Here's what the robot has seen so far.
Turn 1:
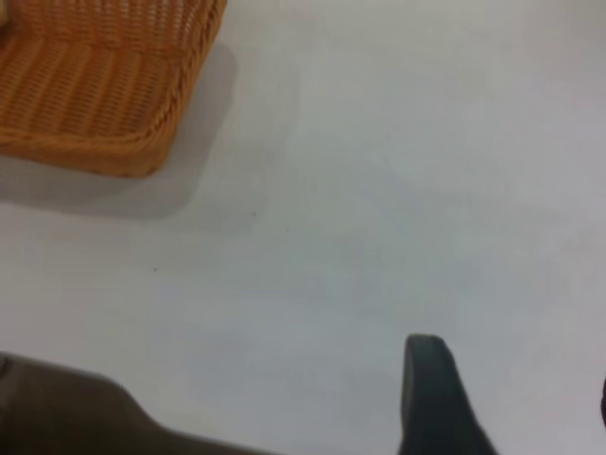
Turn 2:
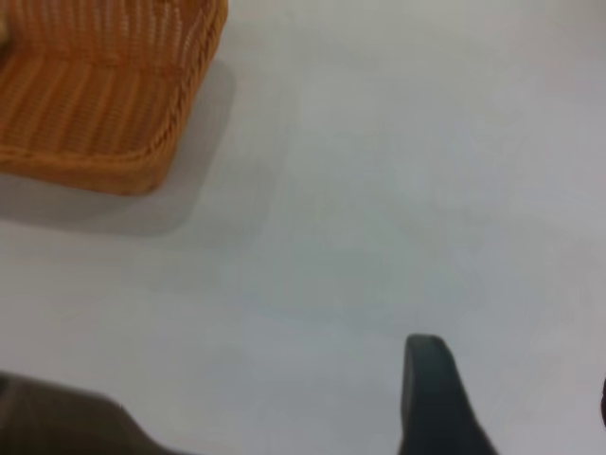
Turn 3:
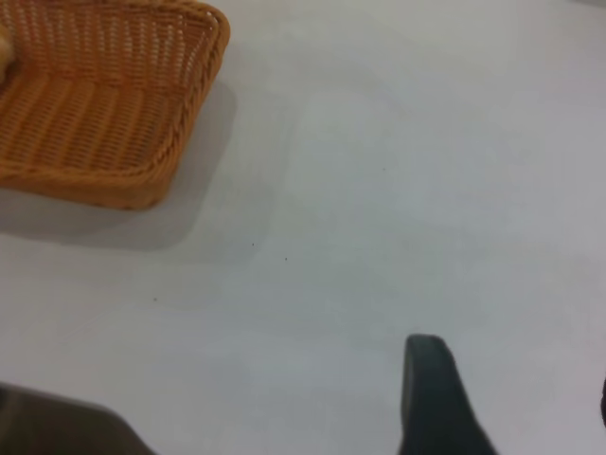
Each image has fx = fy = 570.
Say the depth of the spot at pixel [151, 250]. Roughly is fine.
The spot at pixel [151, 250] sits about 0.48 meters away.
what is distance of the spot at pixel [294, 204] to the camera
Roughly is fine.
It's 0.51 meters away.
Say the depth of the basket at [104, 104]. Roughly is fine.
The depth is 0.54 meters.
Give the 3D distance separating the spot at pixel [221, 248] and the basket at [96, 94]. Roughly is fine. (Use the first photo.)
Straight line: 0.19 meters.
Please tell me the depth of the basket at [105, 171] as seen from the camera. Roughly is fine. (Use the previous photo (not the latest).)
The camera is 0.40 meters from the basket at [105, 171].
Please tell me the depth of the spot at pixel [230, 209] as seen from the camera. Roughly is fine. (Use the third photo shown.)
The spot at pixel [230, 209] sits about 0.50 meters away.
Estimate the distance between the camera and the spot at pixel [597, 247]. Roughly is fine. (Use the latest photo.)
The depth is 0.51 meters.
